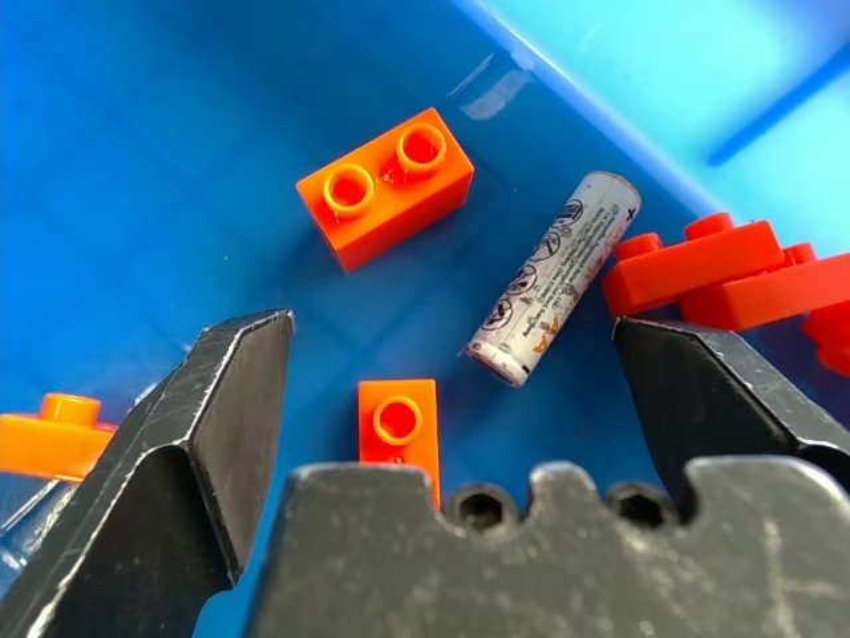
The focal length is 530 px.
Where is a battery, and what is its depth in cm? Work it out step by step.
Pixel: (555, 278)
Edges: (530, 256), (583, 292)
Apparent span = √((583 - 530)² + (292 - 256)²) = 64 px
Physical span ≈ 1.3 cm
Distance from the camera = focal length × physical span / apparent span = 530 × 1.3 / 64 = 10.8 cm
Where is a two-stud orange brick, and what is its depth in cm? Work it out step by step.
Pixel: (387, 185)
Edges: (321, 228), (461, 147)
Apparent span = √((461 - 321)² + (228 - 147)²) = 162 px
Physical span ≈ 3.1 cm
Distance from the camera = focal length × physical span / apparent span = 530 × 3.1 / 162 = 10.1 cm
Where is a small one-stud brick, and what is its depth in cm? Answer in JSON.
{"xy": [397, 422], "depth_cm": 9.9}
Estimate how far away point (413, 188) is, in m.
0.099
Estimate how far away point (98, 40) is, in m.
0.123
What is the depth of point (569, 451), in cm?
10.6
